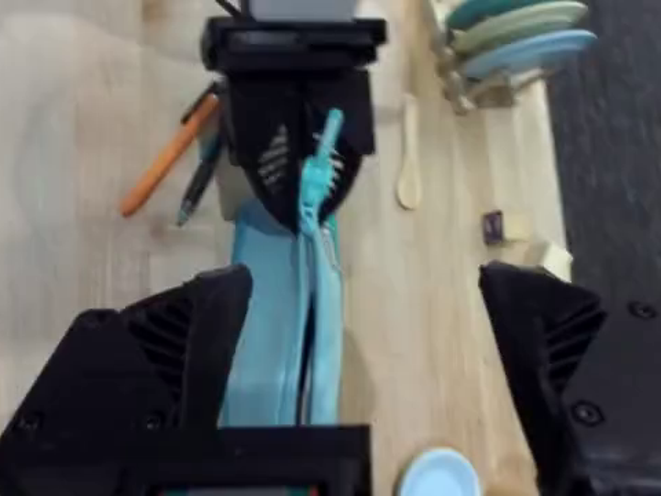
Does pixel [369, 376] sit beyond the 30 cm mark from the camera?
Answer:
yes
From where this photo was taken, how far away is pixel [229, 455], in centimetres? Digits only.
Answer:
10.0
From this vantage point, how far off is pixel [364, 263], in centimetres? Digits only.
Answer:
43.1
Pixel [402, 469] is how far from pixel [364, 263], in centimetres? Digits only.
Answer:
17.4
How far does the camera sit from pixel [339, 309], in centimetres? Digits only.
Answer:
32.3
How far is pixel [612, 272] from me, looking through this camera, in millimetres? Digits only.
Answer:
1718
